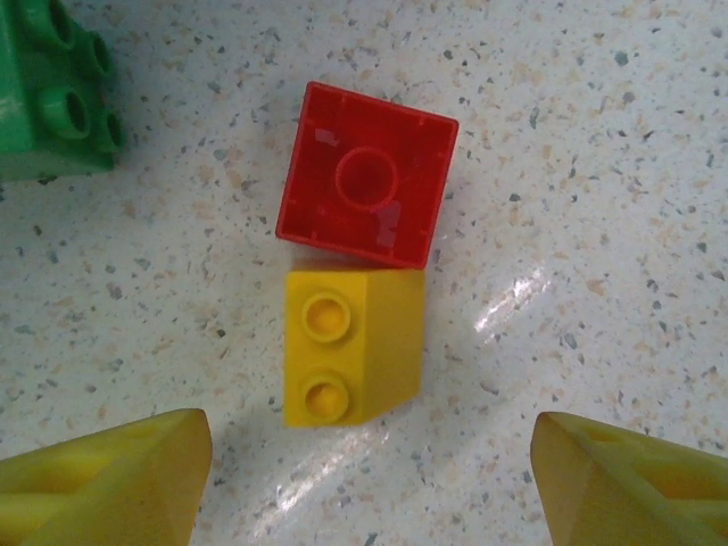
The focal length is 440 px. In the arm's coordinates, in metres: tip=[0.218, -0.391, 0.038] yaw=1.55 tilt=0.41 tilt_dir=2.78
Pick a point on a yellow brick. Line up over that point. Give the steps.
Yellow brick: pixel (353, 321)
Where the gripper would land: (369, 435)
Gap right in the image: about -0.005 m
Gap up in the image: about 0.025 m
Image right, in the arm's axes = (cos(yaw), sin(yaw)) = (cos(1.55), sin(1.55)) = (0.021, 1.000)
Image up, in the arm's axes = (-sin(yaw), cos(yaw)) = (-1.000, 0.021)
Move = gap right * image right + gap up * image up = -0.005 * (0.021, 1.000) + 0.025 * (-1.000, 0.021) = (-0.025, -0.004) m
Goal = tip + move = (0.218, -0.391) + (-0.025, -0.004) = (0.193, -0.395) m
Distance to move = sqrt((-0.025)^2 + (-0.004)^2) = 0.025 m
Lined up before moving (within 0.02 m)? 0.025 >= 0.02, so no
